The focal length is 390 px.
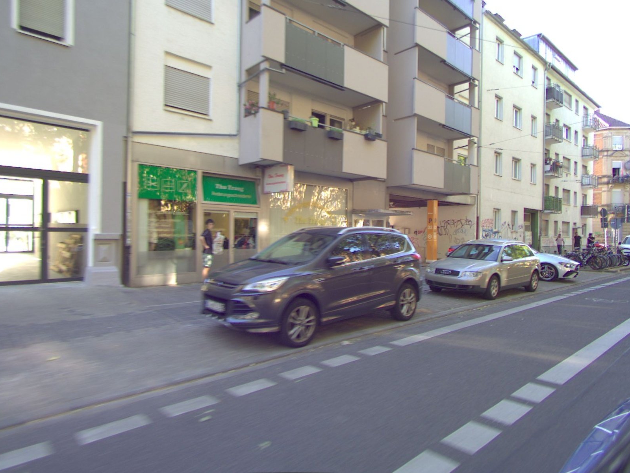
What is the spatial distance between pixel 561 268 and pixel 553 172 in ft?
63.3

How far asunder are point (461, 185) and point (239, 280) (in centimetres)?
1588

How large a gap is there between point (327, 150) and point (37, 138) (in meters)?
8.79

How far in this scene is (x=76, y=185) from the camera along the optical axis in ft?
35.2

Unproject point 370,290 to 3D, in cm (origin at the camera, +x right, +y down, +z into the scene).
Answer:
(91, 86, 656)

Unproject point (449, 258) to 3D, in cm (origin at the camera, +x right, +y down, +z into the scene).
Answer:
(363, 58, 1080)

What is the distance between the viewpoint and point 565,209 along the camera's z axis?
113 ft

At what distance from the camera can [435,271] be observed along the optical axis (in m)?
10.5

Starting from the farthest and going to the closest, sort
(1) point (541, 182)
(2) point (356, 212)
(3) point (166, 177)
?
(1) point (541, 182), (2) point (356, 212), (3) point (166, 177)

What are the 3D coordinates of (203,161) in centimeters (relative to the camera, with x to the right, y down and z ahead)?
(-327, -212, 1124)

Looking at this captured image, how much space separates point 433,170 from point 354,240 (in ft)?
37.6

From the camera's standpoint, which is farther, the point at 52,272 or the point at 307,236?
the point at 52,272

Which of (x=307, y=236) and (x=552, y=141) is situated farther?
(x=552, y=141)

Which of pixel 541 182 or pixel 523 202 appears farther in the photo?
pixel 541 182

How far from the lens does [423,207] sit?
25.8 meters

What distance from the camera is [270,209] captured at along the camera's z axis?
43.0 feet

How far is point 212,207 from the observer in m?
11.5

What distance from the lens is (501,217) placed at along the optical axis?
25.4m

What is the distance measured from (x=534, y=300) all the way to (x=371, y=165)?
673 cm

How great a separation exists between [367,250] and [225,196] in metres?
6.48

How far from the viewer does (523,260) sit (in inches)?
442

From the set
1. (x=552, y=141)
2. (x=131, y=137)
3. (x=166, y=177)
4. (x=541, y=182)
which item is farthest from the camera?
(x=552, y=141)

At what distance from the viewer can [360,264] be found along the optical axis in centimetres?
639
